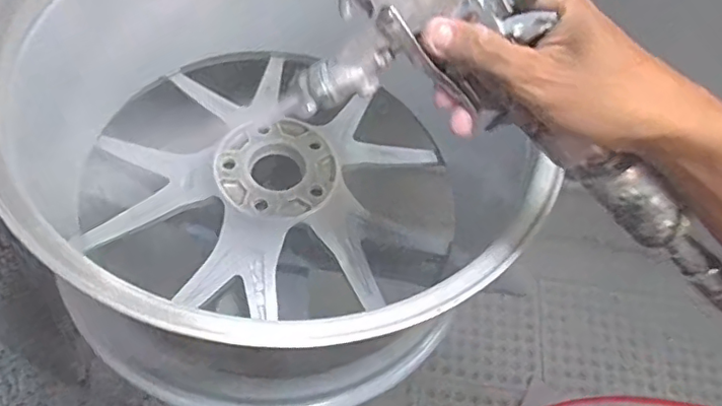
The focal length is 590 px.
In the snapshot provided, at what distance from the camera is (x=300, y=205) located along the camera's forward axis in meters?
0.681

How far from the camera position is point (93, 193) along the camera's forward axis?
768 millimetres

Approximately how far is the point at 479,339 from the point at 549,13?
1289 millimetres

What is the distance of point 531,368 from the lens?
149.5 cm

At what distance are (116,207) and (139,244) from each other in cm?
49.1

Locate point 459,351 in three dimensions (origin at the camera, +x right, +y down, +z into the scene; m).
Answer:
(0.240, 0.362, 1.478)

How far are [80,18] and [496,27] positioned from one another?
1.818ft

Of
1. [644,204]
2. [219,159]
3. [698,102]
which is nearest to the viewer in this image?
[698,102]

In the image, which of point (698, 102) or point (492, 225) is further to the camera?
point (492, 225)

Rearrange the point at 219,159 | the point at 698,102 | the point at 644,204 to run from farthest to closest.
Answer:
the point at 219,159, the point at 644,204, the point at 698,102

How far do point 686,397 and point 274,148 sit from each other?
54.57 inches

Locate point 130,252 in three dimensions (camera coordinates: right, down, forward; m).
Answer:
(-0.488, 0.102, 1.238)

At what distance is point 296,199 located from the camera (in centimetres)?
68.1

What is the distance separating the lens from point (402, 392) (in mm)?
1395

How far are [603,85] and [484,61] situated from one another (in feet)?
0.195

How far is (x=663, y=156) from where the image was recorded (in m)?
0.319

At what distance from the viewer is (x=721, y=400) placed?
1539 millimetres

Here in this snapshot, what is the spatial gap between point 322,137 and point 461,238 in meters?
0.217

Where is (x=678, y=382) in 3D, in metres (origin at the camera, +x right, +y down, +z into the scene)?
(0.806, 0.453, 1.558)

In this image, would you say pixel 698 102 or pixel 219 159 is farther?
pixel 219 159

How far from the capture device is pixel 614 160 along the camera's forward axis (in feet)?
1.113

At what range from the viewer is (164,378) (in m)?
0.624
